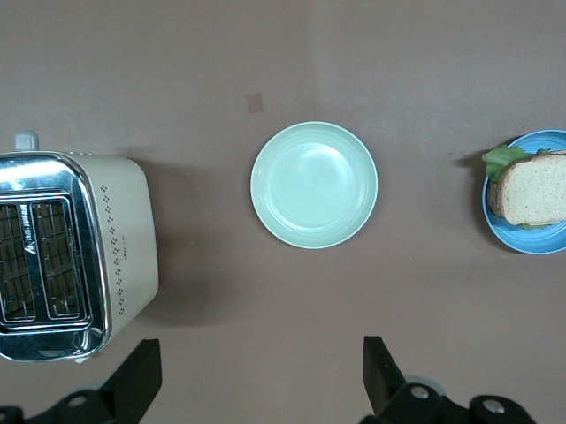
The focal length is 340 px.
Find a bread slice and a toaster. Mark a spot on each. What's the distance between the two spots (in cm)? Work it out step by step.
Bread slice: pixel (527, 194), depth ≈ 50.2 cm
Toaster: pixel (80, 249), depth ≈ 39.2 cm
Gap in the image plane ≈ 59.9 cm
Depth gap = 50.2 − 39.2 = 11.0 cm
Distance = √(gap in the image plane² + depth gap²) = √(59.9² + 11.0²) = 60.9 cm
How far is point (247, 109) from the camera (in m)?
0.544
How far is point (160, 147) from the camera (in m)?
0.552
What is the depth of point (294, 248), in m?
0.575
